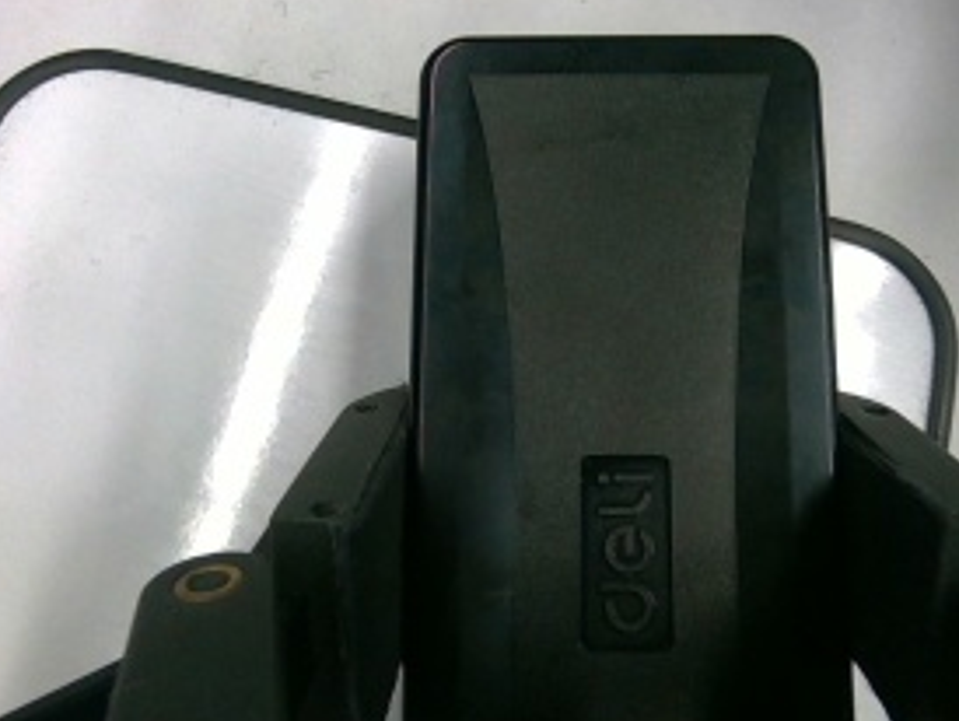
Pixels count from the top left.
How much length does the small embossed label located at (624, 481) have?
=> The longest measurement of the small embossed label located at (624, 481) is around 0.7 inches.
